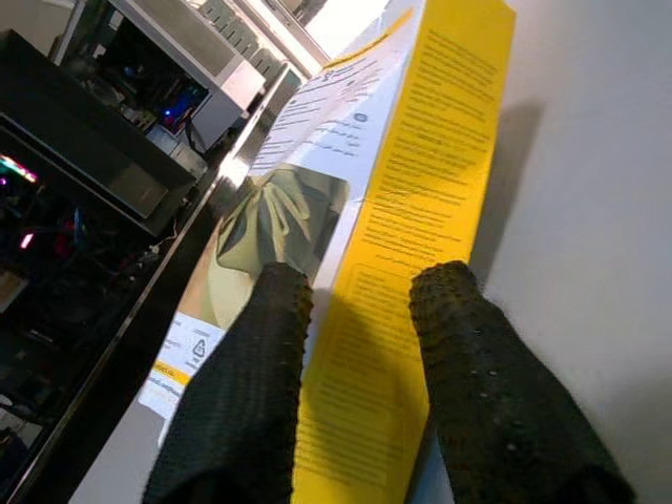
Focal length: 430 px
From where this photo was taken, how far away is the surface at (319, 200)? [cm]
14 cm
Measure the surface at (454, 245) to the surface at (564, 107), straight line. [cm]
6 cm
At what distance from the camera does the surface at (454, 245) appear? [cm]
13 cm
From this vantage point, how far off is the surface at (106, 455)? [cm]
30 cm
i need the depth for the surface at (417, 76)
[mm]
148 mm
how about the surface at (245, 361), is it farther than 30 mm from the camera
Yes
